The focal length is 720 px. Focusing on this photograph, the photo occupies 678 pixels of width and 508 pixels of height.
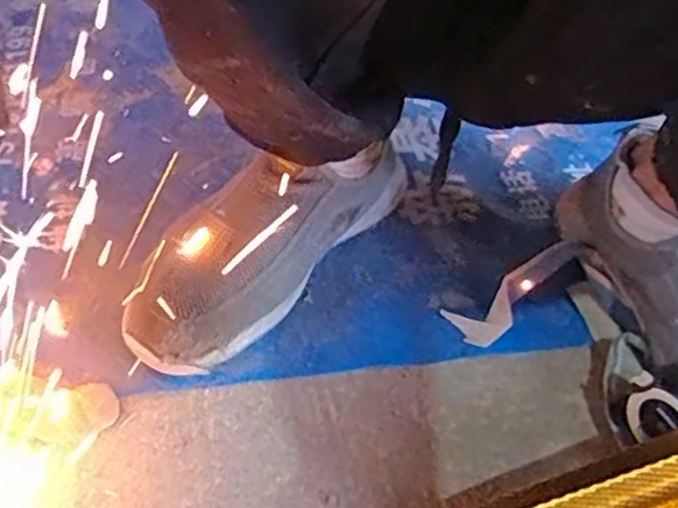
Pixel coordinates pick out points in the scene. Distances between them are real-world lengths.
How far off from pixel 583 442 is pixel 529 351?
0.07 m

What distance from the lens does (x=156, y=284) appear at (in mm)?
485

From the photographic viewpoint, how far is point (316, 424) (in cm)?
46.1

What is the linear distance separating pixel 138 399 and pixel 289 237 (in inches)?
5.68

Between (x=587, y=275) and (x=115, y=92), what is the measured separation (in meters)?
0.45

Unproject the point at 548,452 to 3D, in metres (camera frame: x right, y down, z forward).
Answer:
(0.133, 0.126, 0.461)

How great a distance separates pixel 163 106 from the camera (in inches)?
26.89

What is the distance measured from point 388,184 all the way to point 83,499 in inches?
12.35

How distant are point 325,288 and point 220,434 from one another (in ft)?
0.46

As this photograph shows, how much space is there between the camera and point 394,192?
59.0 cm

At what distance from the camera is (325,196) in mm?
503

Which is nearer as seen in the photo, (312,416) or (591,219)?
(312,416)

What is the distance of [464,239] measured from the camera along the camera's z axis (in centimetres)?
58.8

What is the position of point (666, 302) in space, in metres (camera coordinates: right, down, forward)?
(0.223, 0.033, 0.492)

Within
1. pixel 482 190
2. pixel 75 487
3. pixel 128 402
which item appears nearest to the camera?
pixel 75 487

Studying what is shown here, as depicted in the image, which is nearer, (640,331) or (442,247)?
(640,331)

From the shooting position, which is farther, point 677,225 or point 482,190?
point 482,190

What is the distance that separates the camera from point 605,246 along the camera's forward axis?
1.797 feet

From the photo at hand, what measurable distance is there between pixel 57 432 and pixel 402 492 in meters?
0.21

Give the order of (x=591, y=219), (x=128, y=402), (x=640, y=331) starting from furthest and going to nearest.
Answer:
(x=591, y=219) → (x=640, y=331) → (x=128, y=402)

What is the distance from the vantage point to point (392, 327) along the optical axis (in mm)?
518

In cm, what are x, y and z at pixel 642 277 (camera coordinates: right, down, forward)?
(21.2, 1.7, 50.5)

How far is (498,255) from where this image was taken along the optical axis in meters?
0.58
